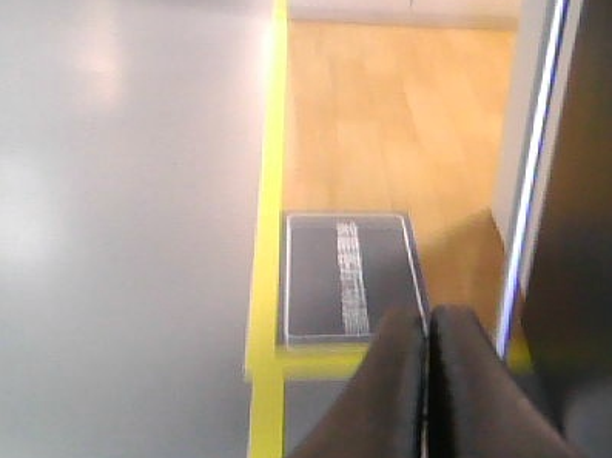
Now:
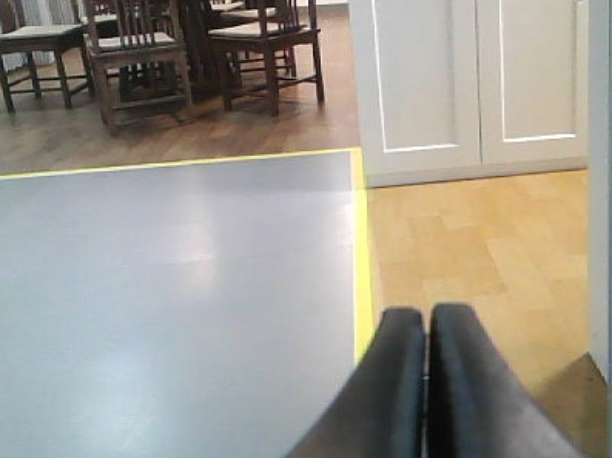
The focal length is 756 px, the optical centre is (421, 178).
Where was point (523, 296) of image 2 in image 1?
[435, 149]
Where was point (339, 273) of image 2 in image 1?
[251, 104]
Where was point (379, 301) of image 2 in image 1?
[292, 136]
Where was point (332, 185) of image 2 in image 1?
[251, 11]
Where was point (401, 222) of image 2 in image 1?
[321, 60]
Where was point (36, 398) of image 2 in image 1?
out of view
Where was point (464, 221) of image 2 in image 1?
[386, 66]
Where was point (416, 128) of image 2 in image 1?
out of view
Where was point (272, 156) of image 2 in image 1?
out of view
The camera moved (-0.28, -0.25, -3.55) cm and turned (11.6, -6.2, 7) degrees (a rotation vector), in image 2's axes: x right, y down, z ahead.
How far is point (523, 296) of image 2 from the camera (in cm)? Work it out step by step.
Match in image 1: (435, 149)
Lens distortion: small
With the camera's turn undone = (435, 149) rotated by (-11.6, 6.2, -7) degrees = (524, 297)
Disparity in x = 524 - 523 = 1 px, too small to triangulate
Depth ~ 181.7 cm
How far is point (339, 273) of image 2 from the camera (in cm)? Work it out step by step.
Match in image 1: (251, 104)
Lens distortion: small
With the camera's turn undone = (251, 104) rotated by (-11.6, 6.2, -7) degrees = (337, 273)
Disparity in x = 337 - 339 = -2 px, too small to triangulate
Depth ~ 194.0 cm
